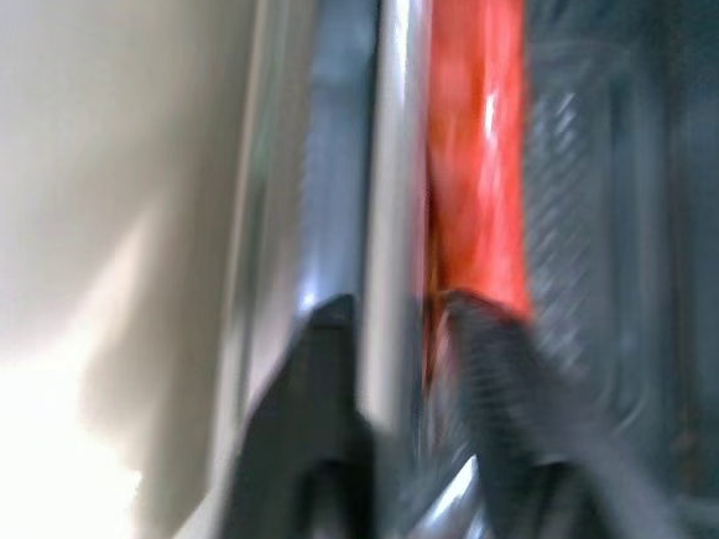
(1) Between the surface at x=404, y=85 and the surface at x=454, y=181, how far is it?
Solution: approx. 2.4 cm
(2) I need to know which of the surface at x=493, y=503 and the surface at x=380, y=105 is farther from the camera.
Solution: the surface at x=380, y=105
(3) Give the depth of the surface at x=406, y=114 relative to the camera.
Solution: approx. 8.9 cm
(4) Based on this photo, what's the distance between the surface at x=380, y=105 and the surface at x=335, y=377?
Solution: approx. 5.0 cm
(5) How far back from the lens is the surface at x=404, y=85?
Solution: approx. 8.9 cm
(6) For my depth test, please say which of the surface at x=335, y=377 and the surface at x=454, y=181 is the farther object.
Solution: the surface at x=454, y=181
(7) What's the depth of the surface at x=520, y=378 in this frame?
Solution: approx. 6.7 cm
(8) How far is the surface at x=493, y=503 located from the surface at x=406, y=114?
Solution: approx. 6.5 cm
